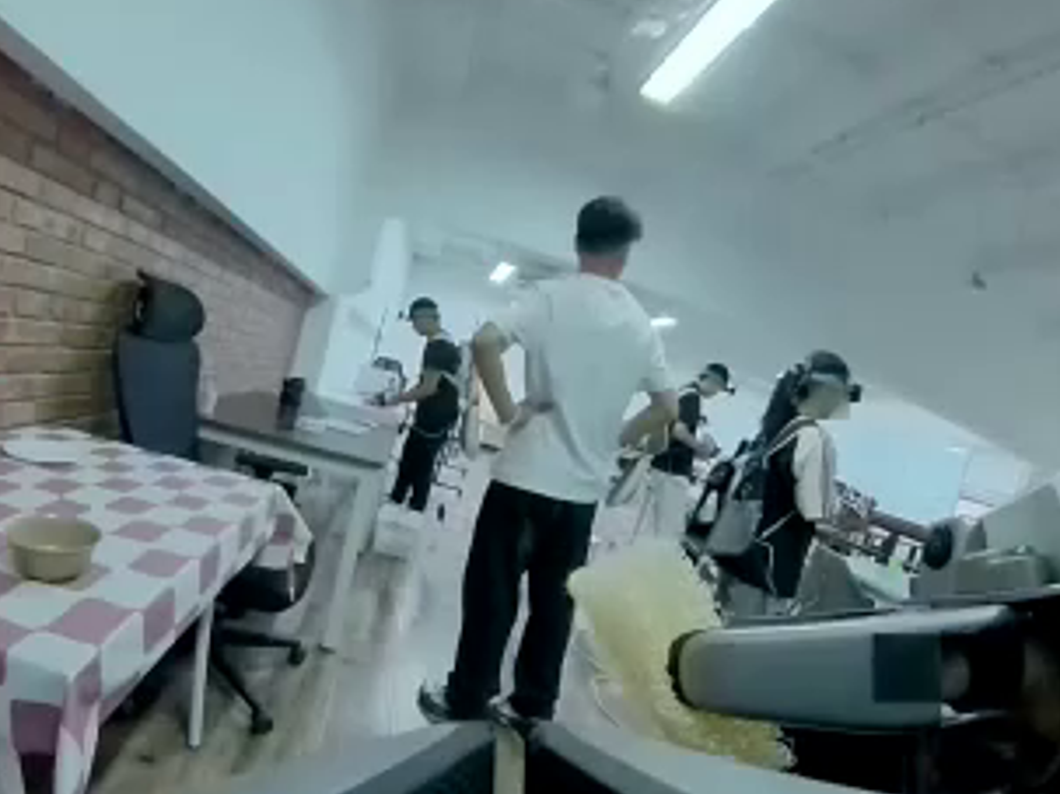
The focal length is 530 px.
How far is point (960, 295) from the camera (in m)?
3.906
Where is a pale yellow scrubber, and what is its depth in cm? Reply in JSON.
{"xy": [638, 596], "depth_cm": 16.9}
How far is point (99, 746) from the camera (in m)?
1.097
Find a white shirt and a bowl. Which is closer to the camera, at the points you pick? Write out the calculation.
White shirt: pixel (592, 341), depth: about 156.4 cm
Bowl: pixel (47, 547), depth: about 49.8 cm
Compare the depths: 49.8 < 156.4
Answer: bowl
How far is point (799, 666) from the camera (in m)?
0.131
